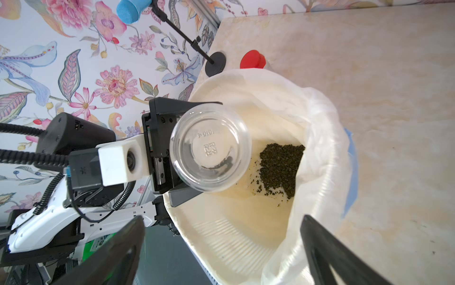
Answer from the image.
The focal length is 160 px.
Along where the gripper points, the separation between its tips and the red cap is 0.415 meters.
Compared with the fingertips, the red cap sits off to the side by 0.082 meters to the right.
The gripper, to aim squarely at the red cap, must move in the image up.
